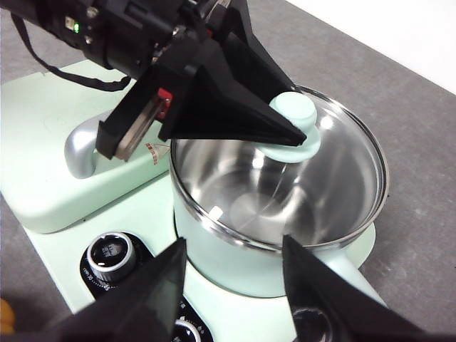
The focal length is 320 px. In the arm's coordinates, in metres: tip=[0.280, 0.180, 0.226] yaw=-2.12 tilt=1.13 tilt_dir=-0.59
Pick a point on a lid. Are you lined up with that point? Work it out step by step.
Lid: at (323, 199)
Where the gripper would land if lowered vertically: below the image
Offset right in the image ≈ 0.089 m
Offset up in the image ≈ 0.114 m
Image right, in the arm's axes = (cos(yaw), sin(yaw)) = (cos(-2.12), sin(-2.12)) = (-0.522, -0.853)
Image up, in the arm's axes = (-sin(yaw), cos(yaw)) = (0.853, -0.522)
Move = offset right × image right + offset up × image up = 0.089 × (-0.522, -0.853) + 0.114 × (0.853, -0.522) = (0.051, -0.135) m
Goal = tip + move = (0.280, 0.180) + (0.051, -0.135) = (0.331, 0.045) m
Distance to move = √(0.051² + (-0.135)²) = 0.144 m
Lined up (within 0.02 m)? 0.144 ≥ 0.02, so no
